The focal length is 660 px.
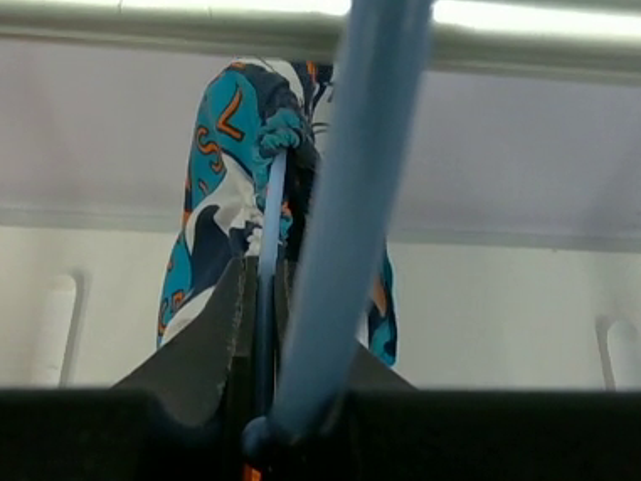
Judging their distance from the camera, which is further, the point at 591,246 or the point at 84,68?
the point at 591,246

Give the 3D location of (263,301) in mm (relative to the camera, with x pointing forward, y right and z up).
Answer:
(116, -10, -11)

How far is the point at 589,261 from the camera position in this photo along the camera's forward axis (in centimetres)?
71.1

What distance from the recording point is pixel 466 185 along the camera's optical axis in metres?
0.661

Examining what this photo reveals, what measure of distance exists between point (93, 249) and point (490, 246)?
16.49 inches

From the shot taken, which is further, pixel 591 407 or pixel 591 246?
pixel 591 246

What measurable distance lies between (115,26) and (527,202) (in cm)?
61.5

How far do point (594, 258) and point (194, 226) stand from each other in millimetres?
581

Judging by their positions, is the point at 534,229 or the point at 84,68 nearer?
the point at 84,68

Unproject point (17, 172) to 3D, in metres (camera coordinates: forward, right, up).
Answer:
(0.643, -0.307, 0.068)

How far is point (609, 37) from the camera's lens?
124 mm

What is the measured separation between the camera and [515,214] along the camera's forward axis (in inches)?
27.77

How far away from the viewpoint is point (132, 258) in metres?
0.678

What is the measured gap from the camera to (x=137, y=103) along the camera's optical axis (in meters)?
0.555

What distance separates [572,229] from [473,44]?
2.124 feet

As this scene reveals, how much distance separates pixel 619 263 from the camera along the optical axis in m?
0.712

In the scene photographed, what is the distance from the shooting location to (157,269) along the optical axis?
0.672 meters

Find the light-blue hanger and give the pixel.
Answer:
(376, 31)
